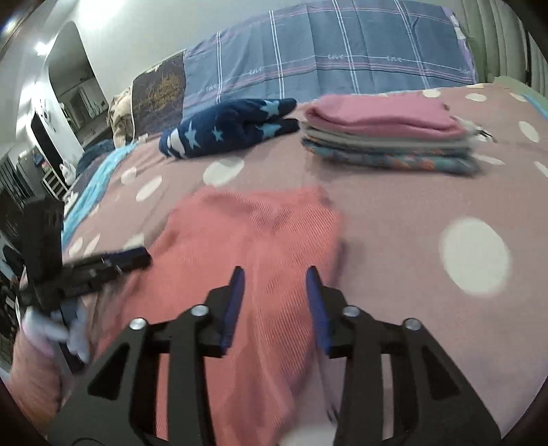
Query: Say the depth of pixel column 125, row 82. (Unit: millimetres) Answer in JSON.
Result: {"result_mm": 1081}
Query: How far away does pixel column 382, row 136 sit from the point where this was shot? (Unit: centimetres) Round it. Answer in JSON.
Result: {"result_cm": 19}
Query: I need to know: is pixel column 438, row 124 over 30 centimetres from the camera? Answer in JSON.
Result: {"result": false}
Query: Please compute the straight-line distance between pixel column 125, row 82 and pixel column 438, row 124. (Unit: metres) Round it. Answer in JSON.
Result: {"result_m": 1.91}
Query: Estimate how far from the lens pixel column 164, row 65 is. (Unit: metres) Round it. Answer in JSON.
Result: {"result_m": 0.91}
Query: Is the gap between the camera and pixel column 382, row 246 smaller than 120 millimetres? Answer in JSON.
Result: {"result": false}
